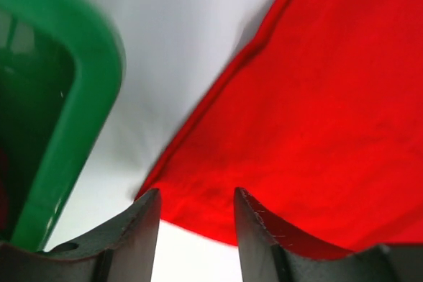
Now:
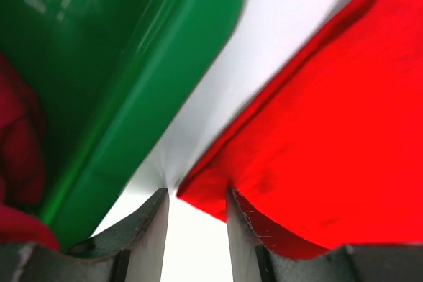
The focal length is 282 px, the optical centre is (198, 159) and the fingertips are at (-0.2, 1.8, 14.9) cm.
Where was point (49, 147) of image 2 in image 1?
[13, 179]
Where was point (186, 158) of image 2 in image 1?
[137, 173]
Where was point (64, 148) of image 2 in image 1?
[26, 178]
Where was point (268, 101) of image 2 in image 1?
[200, 119]
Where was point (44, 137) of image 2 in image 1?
[7, 170]
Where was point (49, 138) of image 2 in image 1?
[12, 171]
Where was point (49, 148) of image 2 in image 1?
[12, 179]
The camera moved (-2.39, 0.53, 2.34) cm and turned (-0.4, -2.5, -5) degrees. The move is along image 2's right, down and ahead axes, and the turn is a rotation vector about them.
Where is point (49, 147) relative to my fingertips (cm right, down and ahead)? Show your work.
Match in image 1: (13, 179)
Lens distortion: small
Corrected for the turn = (13, 179) rotated by (0.4, 2.5, 5) degrees = (29, 161)
Shift in x = 29 - 49 = -20 px
Pixels from centre = 29 - 198 = -169 px
Depth = (focal length × move right - pixels from centre × move ahead) / shift = (282 × (-2.39) - (-169) × 2.34) / (-20) = (-673.98 - (-395.46)) / (-20) = -278.52 / (-20) = 13.9 cm
Right of the camera = (x - centre x) × depth / focal length = (49 - 198) × 13.9 / 282 = -7.3 cm
Down from the camera = (y - centre y) × depth / focal length = (147 - 159) × 13.9 / 282 = -0.6 cm
Offset = (right, down, depth) - fingertips = (-7.3, -0.6, 13.9) - (-0.2, 1.8, 14.9) = (-7.1, -2.4, -1.0) cm
Is that point where the fingertips would close? no
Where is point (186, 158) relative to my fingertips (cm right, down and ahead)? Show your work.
Match in image 1: (137, 173)
Lens distortion: small
Corrected for the turn = (137, 173) rotated by (0.4, 2.5, 5) degrees = (149, 166)
Shift in x = 149 - 186 = -37 px
Pixels from centre = 149 - 198 = -49 px
Depth = (focal length × move right - pixels from centre × move ahead) / shift = (282 × (-2.39) - (-49) × 2.34) / (-37) = (-673.98 - (-114.66)) / (-37) = -559.32 / (-37) = 15.1 cm
Right of the camera = (x - centre x) × depth / focal length = (186 - 198) × 15.1 / 282 = -0.6 cm
Down from the camera = (y - centre y) × depth / focal length = (158 - 159) × 15.1 / 282 = -0.1 cm
Offset = (right, down, depth) - fingertips = (-0.6, -0.1, 15.1) - (-0.2, 1.8, 14.9) = (-0.4, -1.9, 0.2) cm
Is that point where the fingertips would close? maybe
